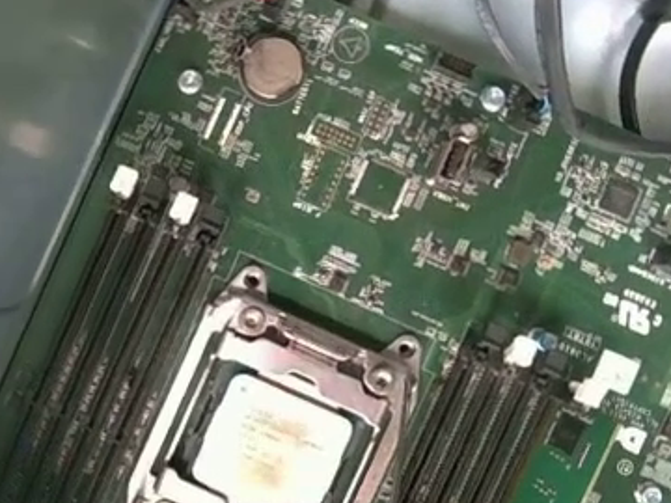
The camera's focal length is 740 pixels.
pixel column 53, row 51 distance from viewpoint (mm): 169
pixel column 51, row 131 depth estimate (mm): 190
3D distance between pixel column 53, row 51 and pixel column 552, row 105 (mm): 147
sensor-to-pixel column 491, row 222 distance (mm): 255
3D distance between pixel column 297, row 181 and pixel column 491, row 222 (mm): 66
